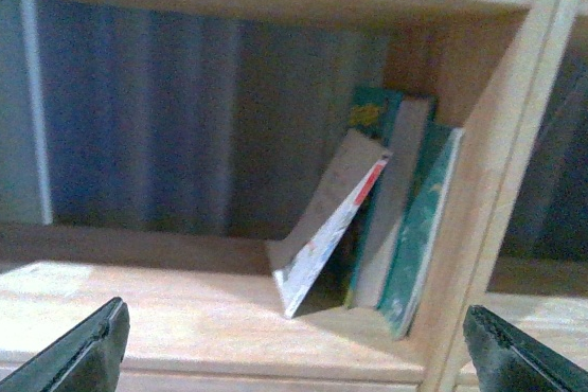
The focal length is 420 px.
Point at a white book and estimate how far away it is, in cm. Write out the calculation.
Position in the image: (389, 201)
Endpoints: (361, 305), (417, 98)
Span in the image = √((417 - 361)² + (305 - 98)²) = 214 px
Real span ≈ 24.1 cm
Distance from the camera = focal length · real span / span in the image = 420 · 24.1 / 214 = 47.3 cm
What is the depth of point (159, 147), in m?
0.715
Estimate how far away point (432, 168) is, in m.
0.409
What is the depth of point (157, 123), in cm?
70.0
